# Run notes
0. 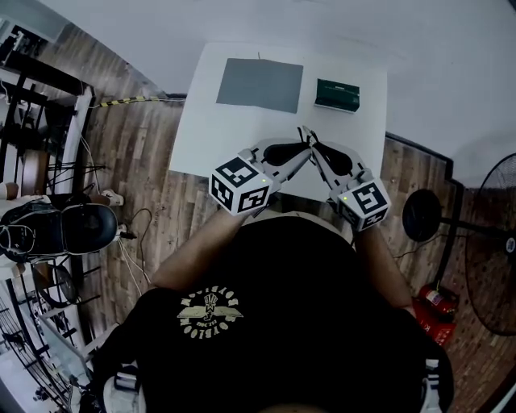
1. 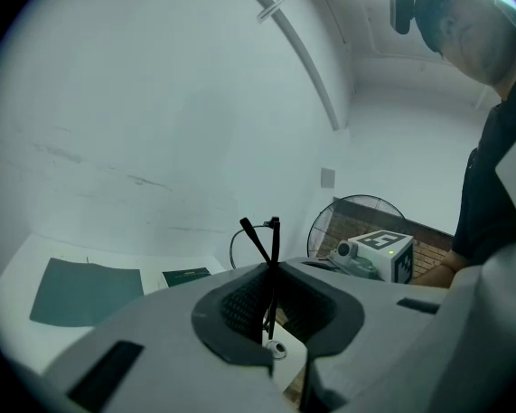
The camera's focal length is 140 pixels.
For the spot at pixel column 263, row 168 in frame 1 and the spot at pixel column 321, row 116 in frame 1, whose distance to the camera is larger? The spot at pixel column 321, row 116 in frame 1
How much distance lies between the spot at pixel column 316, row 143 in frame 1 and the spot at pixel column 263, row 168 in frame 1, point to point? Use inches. 26.2 inches
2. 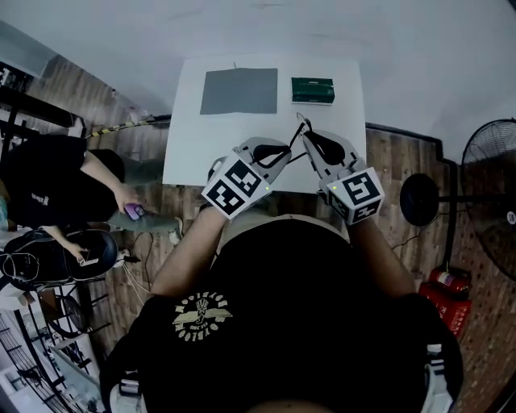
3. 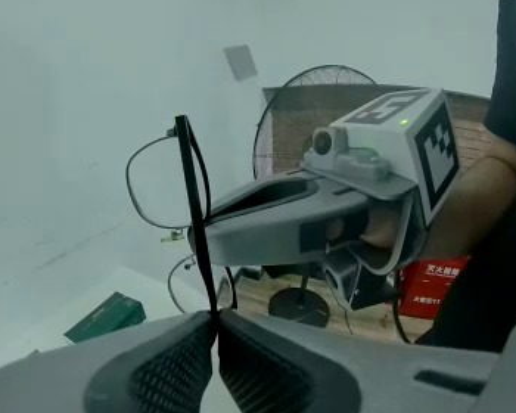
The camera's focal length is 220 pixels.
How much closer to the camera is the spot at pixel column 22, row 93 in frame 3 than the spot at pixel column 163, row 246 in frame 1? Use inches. 9.1 inches
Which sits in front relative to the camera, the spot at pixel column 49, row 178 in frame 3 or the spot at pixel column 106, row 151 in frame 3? The spot at pixel column 49, row 178 in frame 3
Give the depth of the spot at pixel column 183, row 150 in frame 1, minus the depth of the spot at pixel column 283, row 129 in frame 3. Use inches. -41.6 inches
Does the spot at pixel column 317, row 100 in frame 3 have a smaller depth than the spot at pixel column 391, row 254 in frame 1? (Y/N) N
